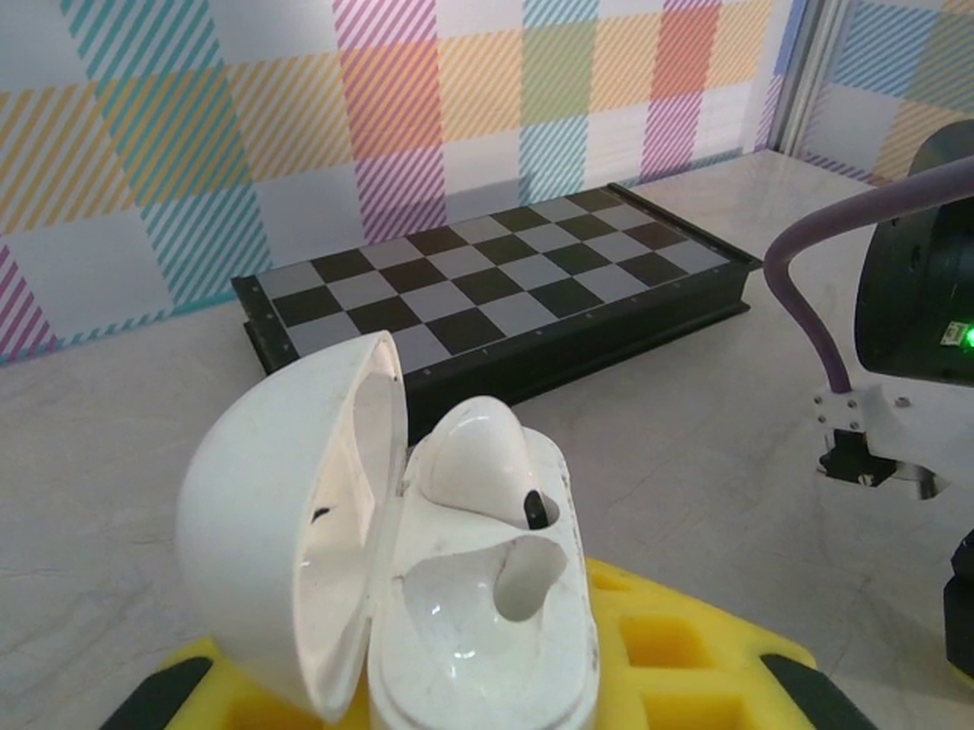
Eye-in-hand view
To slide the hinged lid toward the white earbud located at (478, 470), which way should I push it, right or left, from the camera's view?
right
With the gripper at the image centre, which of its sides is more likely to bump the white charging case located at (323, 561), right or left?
left
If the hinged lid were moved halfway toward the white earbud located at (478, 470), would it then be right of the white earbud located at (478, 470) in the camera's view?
no
